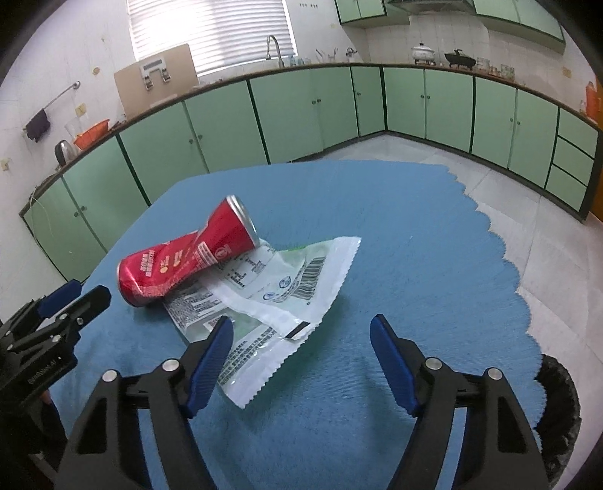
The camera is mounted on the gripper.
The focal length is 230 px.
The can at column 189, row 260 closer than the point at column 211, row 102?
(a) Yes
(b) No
a
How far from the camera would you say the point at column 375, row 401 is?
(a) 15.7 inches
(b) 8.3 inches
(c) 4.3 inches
c
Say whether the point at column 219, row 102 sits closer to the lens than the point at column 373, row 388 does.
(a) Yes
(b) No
b
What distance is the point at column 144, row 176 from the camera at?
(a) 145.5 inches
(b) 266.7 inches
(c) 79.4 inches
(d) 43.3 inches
d
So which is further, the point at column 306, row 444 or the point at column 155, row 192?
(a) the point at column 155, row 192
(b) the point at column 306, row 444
a
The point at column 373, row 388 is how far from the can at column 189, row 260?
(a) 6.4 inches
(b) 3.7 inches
a
